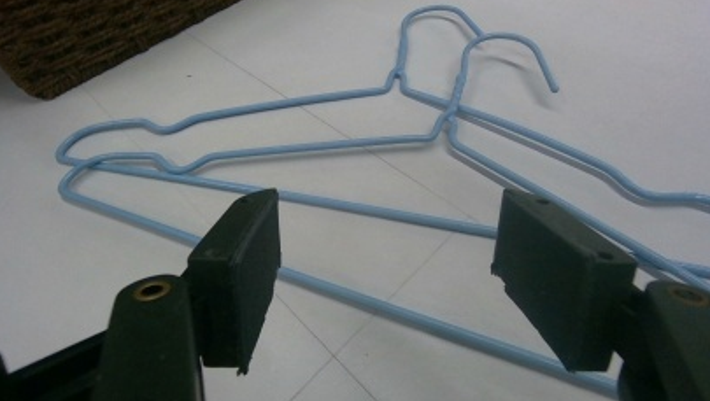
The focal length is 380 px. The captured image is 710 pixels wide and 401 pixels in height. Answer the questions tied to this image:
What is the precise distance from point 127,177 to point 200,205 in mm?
56

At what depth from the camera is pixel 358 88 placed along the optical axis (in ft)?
0.840

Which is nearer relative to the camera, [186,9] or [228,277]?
[228,277]

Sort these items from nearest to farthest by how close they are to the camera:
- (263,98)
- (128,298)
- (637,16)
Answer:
(128,298)
(263,98)
(637,16)

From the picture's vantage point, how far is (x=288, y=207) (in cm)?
20.3

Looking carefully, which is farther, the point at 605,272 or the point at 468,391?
the point at 468,391

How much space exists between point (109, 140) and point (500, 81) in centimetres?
25.8

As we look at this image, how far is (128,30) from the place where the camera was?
0.949 ft

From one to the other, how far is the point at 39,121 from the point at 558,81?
353 mm

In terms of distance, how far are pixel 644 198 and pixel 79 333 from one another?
10.81 inches

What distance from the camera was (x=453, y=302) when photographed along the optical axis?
166 mm

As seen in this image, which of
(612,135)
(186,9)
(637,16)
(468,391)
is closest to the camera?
(468,391)

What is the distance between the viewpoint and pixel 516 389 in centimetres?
14.3

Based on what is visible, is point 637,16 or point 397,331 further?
point 637,16

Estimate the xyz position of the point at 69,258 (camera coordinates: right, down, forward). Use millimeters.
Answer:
(-148, 30, 195)

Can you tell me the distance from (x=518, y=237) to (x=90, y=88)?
1.042 feet

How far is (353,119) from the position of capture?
238 millimetres

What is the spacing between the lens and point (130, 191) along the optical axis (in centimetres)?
21.9

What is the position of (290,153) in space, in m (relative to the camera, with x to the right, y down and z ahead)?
(-0.039, -0.028, 0.226)

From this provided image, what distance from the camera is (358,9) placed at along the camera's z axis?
31.7 cm

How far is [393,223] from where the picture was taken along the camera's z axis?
0.192 metres

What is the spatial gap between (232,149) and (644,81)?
260 millimetres

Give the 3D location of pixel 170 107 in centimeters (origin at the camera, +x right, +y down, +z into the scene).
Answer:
(-12.7, -6.4, 26.1)
